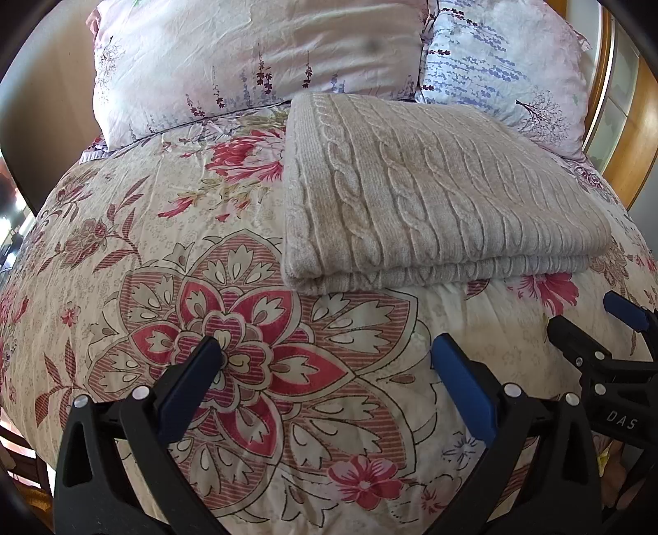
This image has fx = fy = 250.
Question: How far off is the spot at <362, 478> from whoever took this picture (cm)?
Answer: 7.6 centimeters.

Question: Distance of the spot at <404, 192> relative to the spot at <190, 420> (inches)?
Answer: 5.3 inches.

